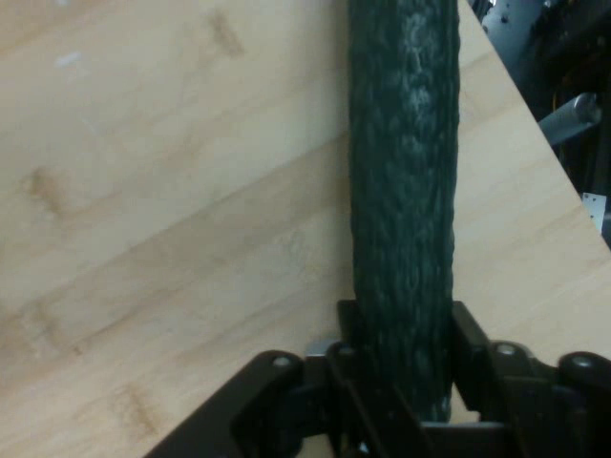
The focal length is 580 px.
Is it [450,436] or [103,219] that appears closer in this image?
[450,436]

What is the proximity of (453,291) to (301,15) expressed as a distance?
0.431 ft

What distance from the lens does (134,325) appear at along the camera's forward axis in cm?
23.5

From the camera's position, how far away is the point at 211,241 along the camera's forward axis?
23.6 cm

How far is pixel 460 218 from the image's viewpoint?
23.7 centimetres

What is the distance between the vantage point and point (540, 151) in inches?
9.39

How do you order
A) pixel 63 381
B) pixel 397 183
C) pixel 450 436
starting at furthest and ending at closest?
pixel 63 381
pixel 397 183
pixel 450 436

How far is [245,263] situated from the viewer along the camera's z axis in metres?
0.236

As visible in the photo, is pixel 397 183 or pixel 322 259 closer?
pixel 397 183

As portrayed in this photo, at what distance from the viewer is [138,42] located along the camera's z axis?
23.9cm

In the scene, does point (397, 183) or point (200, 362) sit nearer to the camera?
point (397, 183)

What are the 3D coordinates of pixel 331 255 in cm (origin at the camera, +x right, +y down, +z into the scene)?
(1.1, 1.1, 23.6)

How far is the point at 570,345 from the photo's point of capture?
9.29 inches

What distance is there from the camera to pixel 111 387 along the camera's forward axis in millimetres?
234

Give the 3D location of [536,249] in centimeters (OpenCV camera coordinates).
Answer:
(9.4, 0.9, 23.7)

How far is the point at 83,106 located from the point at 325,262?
0.118 metres

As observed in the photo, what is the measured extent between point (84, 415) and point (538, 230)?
0.650 ft

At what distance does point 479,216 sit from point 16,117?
195mm

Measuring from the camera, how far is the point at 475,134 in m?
0.242

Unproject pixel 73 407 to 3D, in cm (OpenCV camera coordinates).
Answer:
(-9.3, 7.2, 23.4)

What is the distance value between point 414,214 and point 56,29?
0.566 feet

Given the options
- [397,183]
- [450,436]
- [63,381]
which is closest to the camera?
[450,436]
